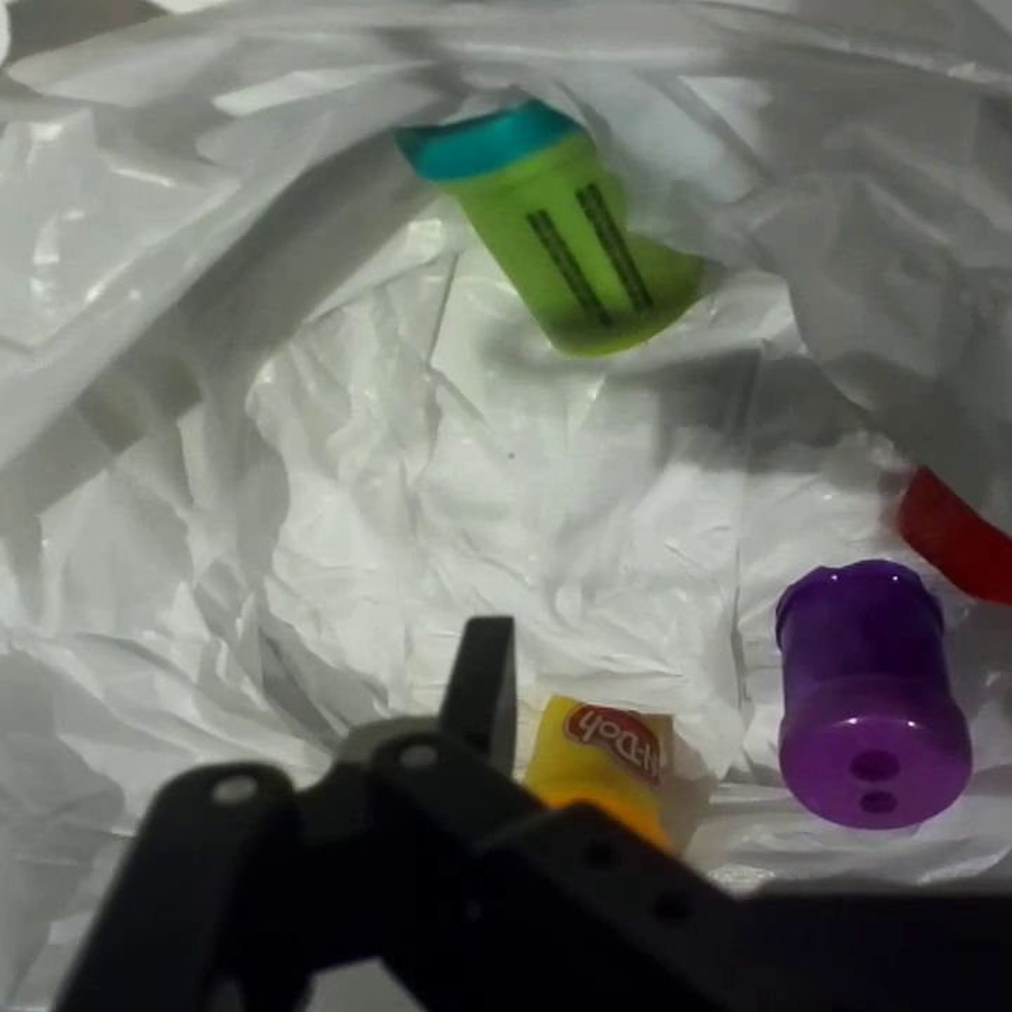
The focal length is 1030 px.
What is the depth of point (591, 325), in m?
0.211
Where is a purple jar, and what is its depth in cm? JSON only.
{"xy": [872, 703], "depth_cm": 24.4}
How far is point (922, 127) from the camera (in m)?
0.160
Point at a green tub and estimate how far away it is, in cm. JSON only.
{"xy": [576, 248], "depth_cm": 19.7}
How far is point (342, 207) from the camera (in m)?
0.236
